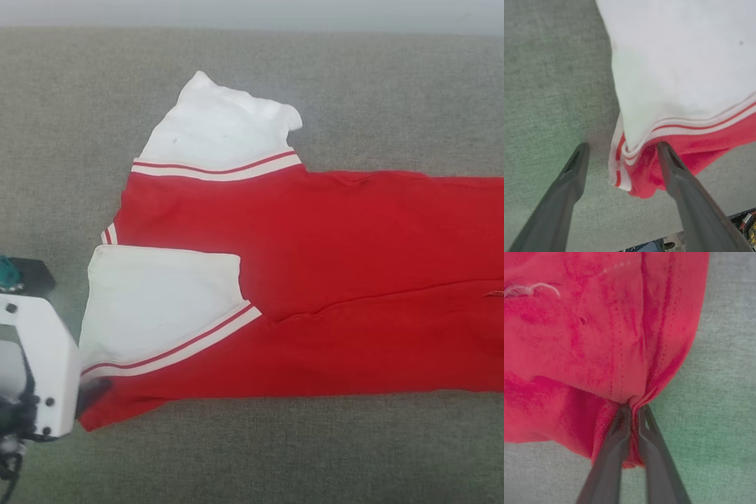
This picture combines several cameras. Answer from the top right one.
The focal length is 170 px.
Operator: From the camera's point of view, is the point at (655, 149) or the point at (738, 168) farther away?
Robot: the point at (738, 168)
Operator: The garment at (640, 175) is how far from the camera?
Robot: around 4.3 inches
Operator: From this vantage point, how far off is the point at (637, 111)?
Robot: around 3.7 inches
